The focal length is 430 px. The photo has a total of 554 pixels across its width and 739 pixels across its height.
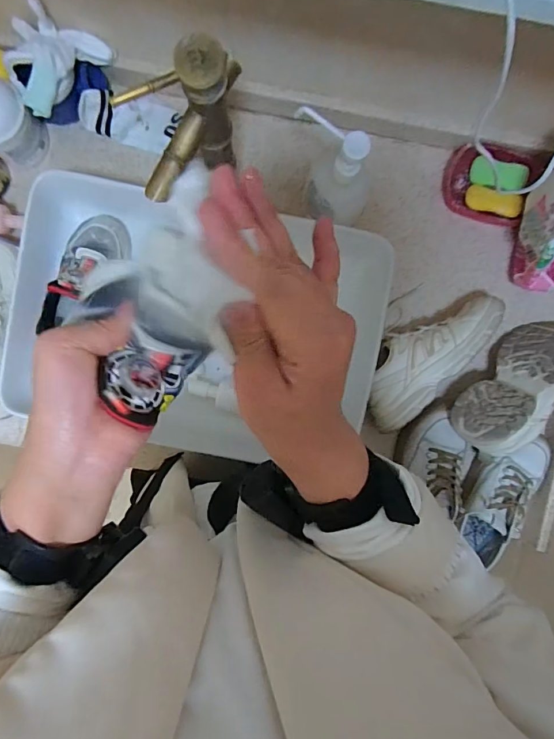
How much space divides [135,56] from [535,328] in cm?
68.9

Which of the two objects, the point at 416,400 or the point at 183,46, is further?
the point at 416,400

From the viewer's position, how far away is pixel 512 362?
25.23 inches

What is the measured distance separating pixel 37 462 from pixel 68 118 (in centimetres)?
58.7

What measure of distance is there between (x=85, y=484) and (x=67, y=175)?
0.497 metres

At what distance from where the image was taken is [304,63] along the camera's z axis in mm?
603

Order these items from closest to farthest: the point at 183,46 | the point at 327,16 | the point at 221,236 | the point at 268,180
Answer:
the point at 221,236 < the point at 183,46 < the point at 327,16 < the point at 268,180

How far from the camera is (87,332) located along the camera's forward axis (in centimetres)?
24.6

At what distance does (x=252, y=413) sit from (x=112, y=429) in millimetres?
87

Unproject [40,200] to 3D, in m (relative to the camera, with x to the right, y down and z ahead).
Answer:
(-0.315, -0.219, 0.570)

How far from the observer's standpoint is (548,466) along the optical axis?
25.93 inches

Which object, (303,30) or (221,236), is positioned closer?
(221,236)

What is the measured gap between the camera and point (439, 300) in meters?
0.699

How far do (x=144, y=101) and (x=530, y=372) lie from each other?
67.0 cm

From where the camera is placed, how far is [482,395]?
61.9 cm

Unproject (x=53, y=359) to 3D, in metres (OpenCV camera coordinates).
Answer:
(-0.124, -0.004, 0.230)

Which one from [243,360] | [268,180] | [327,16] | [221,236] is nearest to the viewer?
[221,236]

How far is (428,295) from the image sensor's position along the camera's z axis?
69.4 cm

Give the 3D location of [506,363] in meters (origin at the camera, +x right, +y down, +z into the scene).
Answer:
(0.327, -0.003, 0.645)

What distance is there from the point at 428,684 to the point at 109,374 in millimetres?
231

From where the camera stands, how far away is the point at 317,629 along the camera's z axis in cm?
21.8

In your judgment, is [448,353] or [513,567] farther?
[513,567]

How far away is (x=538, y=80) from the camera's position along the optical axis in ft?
2.019
